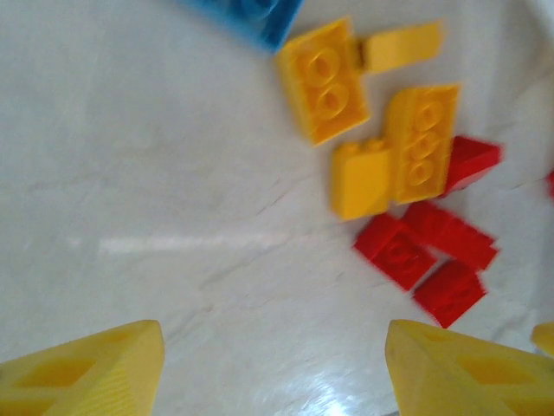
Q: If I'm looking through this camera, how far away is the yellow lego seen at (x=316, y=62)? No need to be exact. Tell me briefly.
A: Maybe 6 inches.
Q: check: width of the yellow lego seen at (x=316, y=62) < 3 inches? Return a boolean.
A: true
